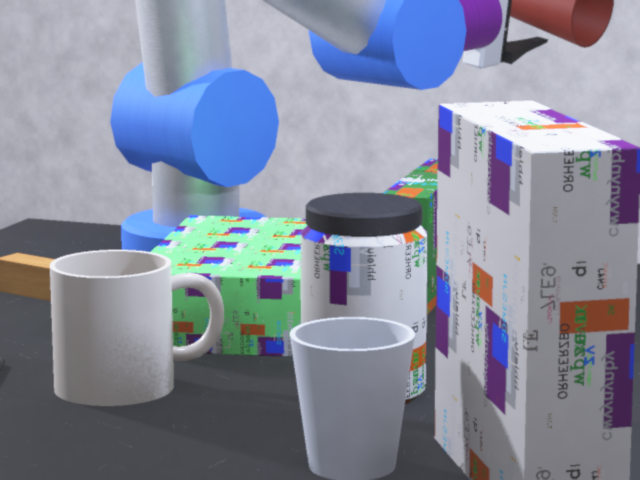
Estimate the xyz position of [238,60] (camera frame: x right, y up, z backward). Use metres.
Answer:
(-0.187, 0.411, -4.202)

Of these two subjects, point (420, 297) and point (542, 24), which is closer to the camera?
point (420, 297)

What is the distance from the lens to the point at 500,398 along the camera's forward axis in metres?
1.008

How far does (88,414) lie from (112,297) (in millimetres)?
78

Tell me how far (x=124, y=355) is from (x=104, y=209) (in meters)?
3.287

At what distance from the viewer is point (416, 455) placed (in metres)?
1.118

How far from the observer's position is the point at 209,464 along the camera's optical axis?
110.3 centimetres

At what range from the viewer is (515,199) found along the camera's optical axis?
96.5cm

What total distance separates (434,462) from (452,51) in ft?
2.279

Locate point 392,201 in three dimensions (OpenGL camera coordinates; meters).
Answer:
(0.048, 0.026, -1.217)

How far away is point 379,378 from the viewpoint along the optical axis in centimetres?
105.6

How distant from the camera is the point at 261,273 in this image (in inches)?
52.33

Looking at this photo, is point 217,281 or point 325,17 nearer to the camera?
point 217,281

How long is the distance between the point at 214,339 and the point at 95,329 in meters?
0.094

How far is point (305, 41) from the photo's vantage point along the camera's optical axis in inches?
161.70

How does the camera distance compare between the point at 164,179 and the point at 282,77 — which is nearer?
the point at 164,179

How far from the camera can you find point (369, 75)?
67.61 inches
